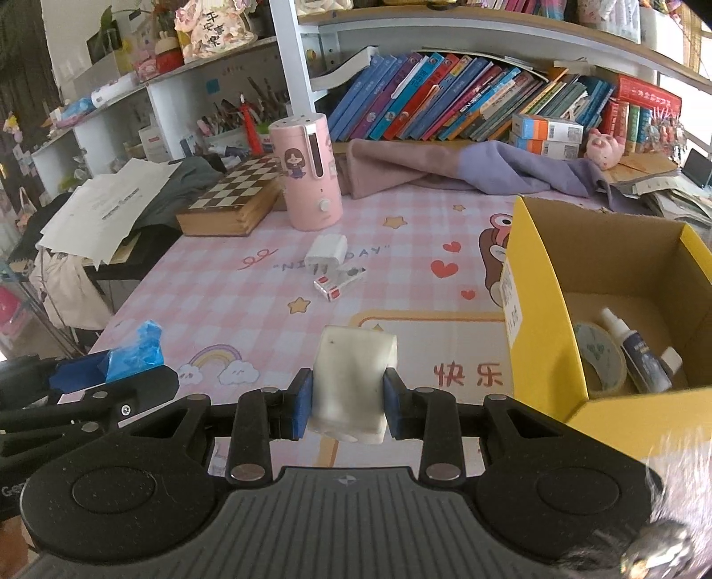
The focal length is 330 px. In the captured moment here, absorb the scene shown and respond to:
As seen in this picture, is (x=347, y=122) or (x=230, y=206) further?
(x=347, y=122)

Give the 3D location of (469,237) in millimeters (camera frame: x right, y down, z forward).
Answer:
(174, -82, 435)

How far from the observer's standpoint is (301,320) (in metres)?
0.365

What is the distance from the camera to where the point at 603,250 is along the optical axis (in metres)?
0.281

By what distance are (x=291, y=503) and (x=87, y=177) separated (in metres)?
1.278

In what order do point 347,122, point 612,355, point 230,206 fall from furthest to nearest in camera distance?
point 347,122 > point 230,206 > point 612,355

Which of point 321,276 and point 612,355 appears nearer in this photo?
point 612,355

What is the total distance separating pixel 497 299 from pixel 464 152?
29.5cm

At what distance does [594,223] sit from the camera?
0.265 meters

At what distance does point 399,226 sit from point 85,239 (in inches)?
26.49

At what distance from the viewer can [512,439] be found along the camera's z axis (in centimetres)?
6.1

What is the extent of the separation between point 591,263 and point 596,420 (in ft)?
0.774

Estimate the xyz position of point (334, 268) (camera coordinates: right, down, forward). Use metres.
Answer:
(-0.011, -0.033, 0.397)

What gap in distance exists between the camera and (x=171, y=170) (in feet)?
1.962

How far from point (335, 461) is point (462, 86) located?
66.9 centimetres

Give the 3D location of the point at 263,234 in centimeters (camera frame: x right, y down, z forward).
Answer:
(-12.8, -9.8, 51.0)

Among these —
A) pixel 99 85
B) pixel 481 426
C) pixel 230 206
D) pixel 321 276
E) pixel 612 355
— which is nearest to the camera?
pixel 481 426

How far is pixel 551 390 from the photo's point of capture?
173mm

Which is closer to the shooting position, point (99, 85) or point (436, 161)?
point (436, 161)

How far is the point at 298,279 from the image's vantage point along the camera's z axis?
418 mm

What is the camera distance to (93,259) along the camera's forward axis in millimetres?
542

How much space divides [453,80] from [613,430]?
64.7 cm

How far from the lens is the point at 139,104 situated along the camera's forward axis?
877 mm
